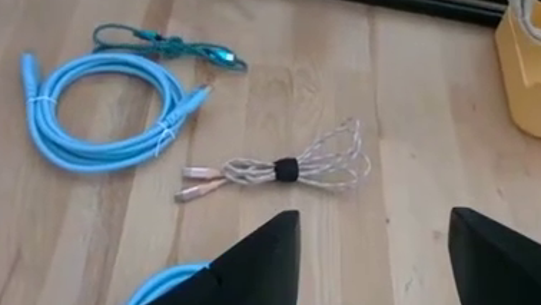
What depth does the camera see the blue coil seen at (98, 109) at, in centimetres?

45.7 cm, roughly.

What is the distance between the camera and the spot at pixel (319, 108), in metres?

The depth is 0.496 m.

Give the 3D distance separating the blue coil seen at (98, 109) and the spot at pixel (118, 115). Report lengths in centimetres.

About 1.9 cm.

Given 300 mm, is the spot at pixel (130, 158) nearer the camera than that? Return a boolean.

False

